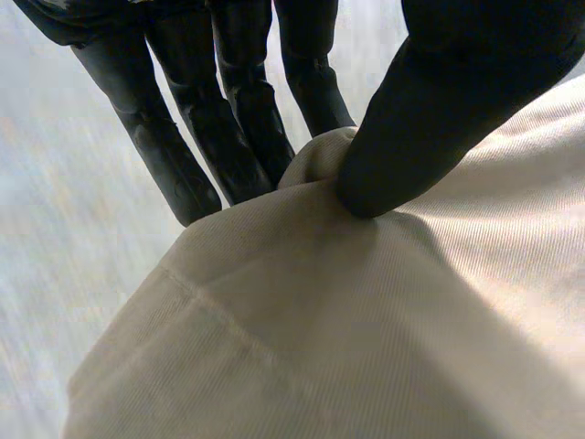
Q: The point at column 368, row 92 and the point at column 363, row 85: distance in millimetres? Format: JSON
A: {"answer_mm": 21}
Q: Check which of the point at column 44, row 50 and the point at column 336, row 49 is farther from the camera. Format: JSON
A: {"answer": "point at column 336, row 49"}
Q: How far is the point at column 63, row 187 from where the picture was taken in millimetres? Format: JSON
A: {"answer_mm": 629}
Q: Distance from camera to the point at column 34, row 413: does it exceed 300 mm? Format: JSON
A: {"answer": true}
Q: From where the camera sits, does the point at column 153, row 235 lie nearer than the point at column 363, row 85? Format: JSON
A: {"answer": true}
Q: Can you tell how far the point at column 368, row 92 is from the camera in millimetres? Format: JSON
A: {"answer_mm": 829}
